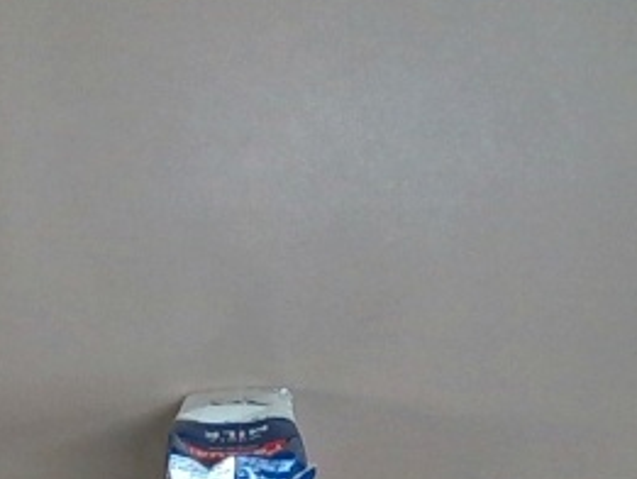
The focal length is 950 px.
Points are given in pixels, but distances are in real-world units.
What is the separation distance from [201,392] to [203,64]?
0.220 metres

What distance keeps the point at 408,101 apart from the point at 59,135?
23.4 cm

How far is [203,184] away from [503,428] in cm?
26.7

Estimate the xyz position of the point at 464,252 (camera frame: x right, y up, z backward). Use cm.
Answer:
(9.7, -1.1, -66.5)

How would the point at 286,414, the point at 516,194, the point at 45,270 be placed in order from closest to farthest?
the point at 286,414
the point at 45,270
the point at 516,194

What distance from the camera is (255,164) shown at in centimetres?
64.7

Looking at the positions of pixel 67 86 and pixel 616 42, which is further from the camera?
pixel 616 42

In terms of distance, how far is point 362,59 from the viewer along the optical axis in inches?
25.80

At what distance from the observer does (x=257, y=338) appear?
0.647m

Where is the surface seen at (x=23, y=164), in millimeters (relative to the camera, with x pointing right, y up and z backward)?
(-199, 51, -627)

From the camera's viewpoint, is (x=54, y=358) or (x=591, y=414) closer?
(x=54, y=358)

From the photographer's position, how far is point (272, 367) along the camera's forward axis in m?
0.649

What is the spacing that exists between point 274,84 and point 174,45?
0.234 feet

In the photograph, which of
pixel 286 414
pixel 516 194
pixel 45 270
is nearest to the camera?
pixel 286 414

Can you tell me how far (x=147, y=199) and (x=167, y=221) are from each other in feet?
0.065

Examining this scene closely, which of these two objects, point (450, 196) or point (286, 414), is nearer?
point (286, 414)

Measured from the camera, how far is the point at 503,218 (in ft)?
2.191

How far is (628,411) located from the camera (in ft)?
2.229

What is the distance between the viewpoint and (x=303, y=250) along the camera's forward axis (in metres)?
0.651

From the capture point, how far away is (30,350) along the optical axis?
62.7 centimetres

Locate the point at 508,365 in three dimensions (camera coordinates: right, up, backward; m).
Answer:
(0.129, -0.088, -0.669)

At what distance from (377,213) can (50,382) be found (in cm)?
25.1

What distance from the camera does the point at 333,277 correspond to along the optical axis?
0.654 meters
